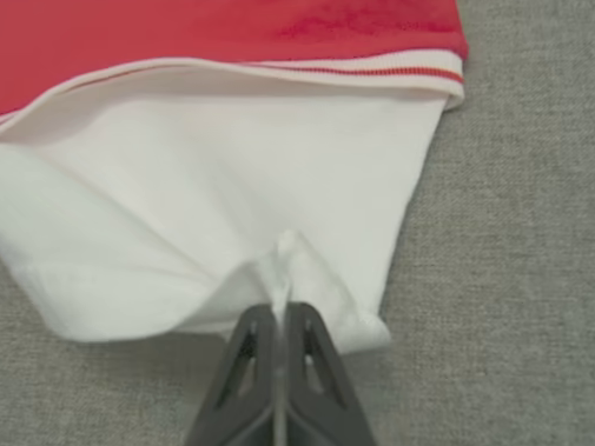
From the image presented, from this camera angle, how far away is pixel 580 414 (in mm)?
121

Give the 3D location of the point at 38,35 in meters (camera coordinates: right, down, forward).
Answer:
(-0.094, -0.068, 0.209)

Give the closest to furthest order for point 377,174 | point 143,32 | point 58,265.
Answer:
point 58,265 → point 377,174 → point 143,32

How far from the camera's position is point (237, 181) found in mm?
155

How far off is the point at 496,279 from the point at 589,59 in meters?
0.074

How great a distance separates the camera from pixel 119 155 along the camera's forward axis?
0.526 ft

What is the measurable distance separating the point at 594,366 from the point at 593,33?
0.326 ft

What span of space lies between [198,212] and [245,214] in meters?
0.012

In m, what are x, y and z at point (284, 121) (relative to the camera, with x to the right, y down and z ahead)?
(-0.004, -0.028, 0.167)

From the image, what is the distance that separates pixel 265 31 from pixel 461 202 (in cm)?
8.3

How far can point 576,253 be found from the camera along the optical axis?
0.458ft

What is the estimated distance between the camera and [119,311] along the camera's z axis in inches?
4.83

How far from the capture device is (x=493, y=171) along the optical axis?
0.155 metres

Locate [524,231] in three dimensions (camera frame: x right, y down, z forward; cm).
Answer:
(5.5, 0.2, 14.5)

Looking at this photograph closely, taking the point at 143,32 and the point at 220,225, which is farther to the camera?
the point at 143,32

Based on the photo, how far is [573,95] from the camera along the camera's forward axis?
0.535ft

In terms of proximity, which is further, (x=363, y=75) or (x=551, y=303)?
(x=363, y=75)

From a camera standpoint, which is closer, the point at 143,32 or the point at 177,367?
the point at 177,367

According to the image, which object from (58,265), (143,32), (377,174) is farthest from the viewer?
(143,32)

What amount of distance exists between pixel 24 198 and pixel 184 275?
50mm

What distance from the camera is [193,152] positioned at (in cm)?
16.1

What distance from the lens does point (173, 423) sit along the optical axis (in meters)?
0.136

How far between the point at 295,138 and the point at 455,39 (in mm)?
55
